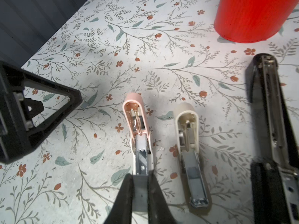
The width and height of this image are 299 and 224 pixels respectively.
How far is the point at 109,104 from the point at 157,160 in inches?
4.89

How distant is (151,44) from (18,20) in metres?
0.399

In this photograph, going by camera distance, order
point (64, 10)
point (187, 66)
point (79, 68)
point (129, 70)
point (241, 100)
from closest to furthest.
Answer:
point (241, 100) < point (187, 66) < point (129, 70) < point (79, 68) < point (64, 10)

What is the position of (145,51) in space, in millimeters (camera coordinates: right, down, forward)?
(-9, -122, 265)

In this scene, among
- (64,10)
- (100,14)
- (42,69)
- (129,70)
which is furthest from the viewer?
(64,10)

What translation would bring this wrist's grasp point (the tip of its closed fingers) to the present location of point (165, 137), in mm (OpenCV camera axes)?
(31, -14, 90)

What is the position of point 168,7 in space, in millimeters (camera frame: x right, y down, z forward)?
(47, -246, 315)

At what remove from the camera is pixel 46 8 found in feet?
1.222

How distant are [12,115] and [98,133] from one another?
0.127 metres

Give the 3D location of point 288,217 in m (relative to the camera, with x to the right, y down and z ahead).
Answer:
(0.115, 0.081, 0.115)

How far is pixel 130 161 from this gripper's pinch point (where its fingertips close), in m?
0.087

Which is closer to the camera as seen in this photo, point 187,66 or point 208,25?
point 187,66

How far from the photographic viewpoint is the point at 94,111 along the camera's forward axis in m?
0.224

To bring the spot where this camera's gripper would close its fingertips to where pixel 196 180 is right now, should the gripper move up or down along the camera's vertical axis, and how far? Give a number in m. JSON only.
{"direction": "down", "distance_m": 0.022}

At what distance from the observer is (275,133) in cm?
14.7

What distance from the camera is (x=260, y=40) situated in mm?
226

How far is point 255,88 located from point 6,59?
23.11 inches

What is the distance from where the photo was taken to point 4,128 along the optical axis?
7.8 cm

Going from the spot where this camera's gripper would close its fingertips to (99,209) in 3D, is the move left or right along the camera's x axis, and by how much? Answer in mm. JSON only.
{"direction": "left", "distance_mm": 57}

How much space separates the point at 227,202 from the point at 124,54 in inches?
11.17

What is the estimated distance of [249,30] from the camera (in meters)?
0.213

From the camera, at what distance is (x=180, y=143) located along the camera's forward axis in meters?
0.146

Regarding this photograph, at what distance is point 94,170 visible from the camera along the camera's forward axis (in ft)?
0.594

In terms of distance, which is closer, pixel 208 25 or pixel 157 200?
pixel 157 200

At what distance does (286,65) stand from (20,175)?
0.449 metres

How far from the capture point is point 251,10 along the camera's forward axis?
0.193 metres

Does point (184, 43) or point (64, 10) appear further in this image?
point (64, 10)
